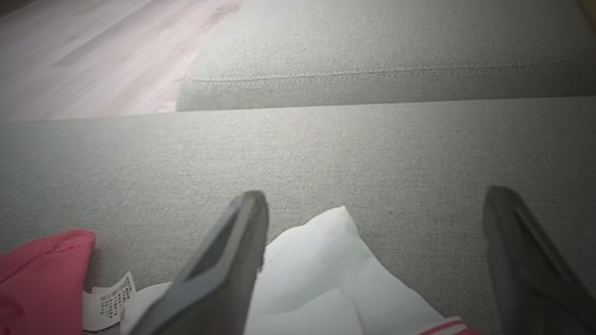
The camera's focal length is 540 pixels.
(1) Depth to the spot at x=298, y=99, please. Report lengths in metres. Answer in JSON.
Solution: {"value_m": 0.660}
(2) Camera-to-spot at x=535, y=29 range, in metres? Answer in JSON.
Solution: {"value_m": 0.623}
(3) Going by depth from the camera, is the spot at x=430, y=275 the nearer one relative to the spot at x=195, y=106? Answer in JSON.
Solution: {"value": true}
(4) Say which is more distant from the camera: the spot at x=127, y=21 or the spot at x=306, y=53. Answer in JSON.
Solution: {"value": "spot at x=127, y=21"}
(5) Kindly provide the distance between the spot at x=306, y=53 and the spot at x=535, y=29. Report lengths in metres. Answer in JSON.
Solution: {"value_m": 0.285}
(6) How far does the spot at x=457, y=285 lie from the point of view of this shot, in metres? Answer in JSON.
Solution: {"value_m": 0.261}
